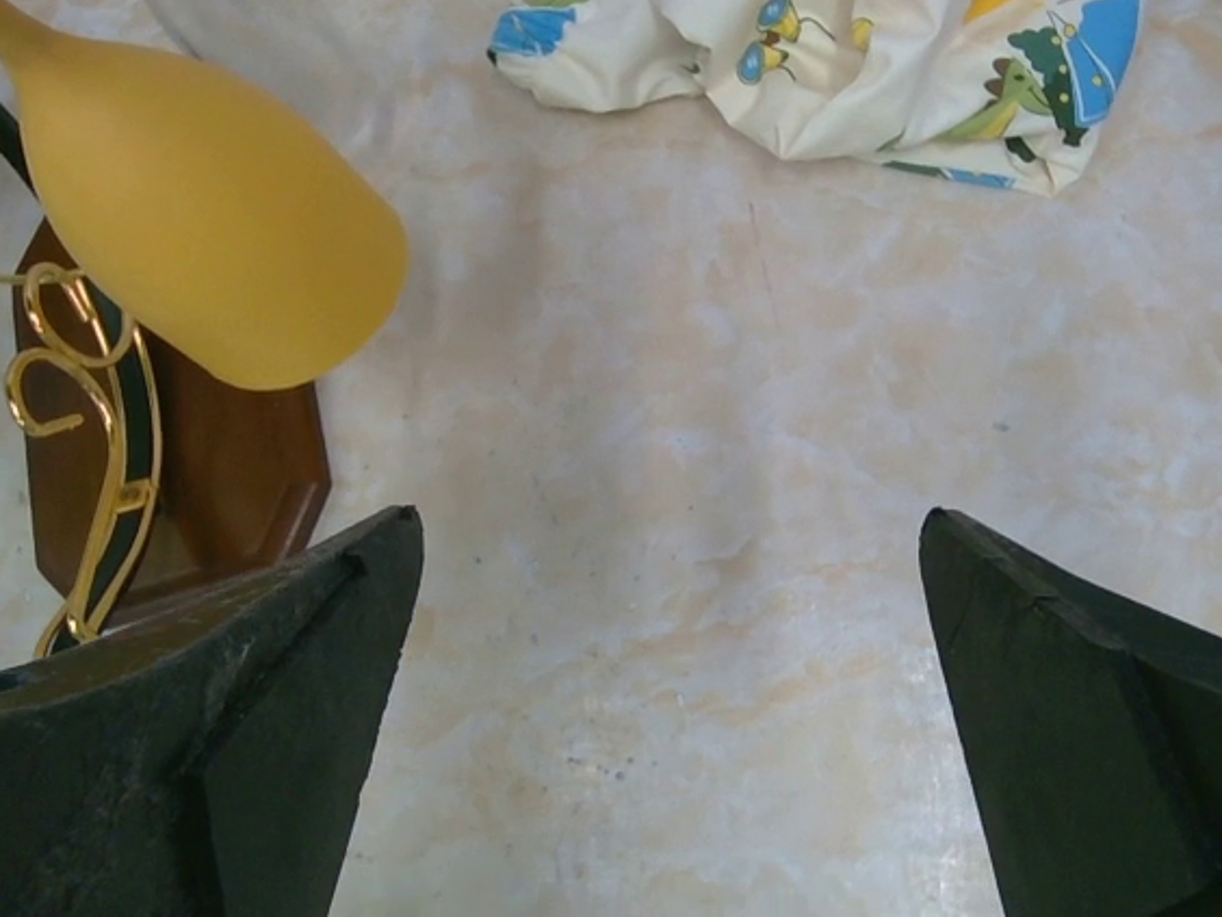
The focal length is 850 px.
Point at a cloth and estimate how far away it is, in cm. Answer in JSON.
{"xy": [787, 7], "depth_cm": 37.5}
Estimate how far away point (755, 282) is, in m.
0.39
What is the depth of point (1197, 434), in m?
0.36
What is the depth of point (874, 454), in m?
0.37
